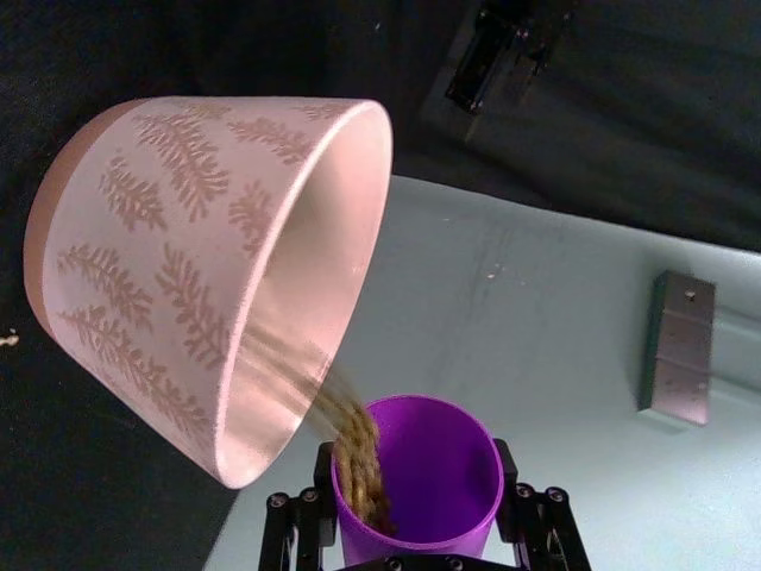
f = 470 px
The patterned pink bowl at <180, 274> is approximately 134 mm in width.
The distance between the lens and the patterned pink bowl at <180, 274> is 108 mm.
